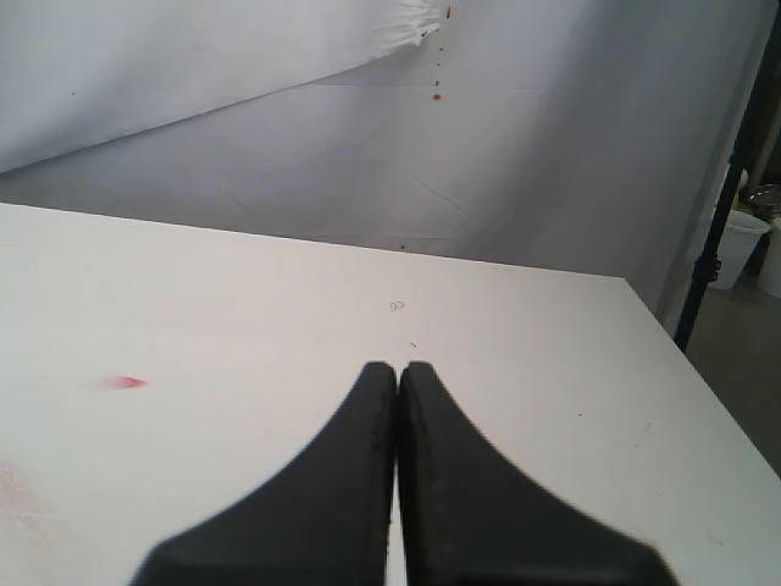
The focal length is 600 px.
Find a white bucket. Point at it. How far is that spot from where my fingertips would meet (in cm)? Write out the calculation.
Where the fingertips would meet: pixel (397, 437), depth: about 12.0 cm
White bucket: pixel (745, 231), depth: about 248.1 cm
Forward = object depth - fingertip depth = 248.1 - 12.0 = 236.1 cm
Right of the fingertips: about 144.9 cm
Down from the fingertips: about -18.7 cm
Straight-line distance = sqrt(forward^2 + right^2 + down^2) = sqrt(236.1^2 + 144.9^2 + (-18.7)^2) = 277.6 cm
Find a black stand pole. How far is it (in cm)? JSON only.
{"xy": [705, 267], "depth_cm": 98.9}
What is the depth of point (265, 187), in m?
0.975
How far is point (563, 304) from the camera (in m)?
0.652
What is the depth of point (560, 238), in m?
1.033
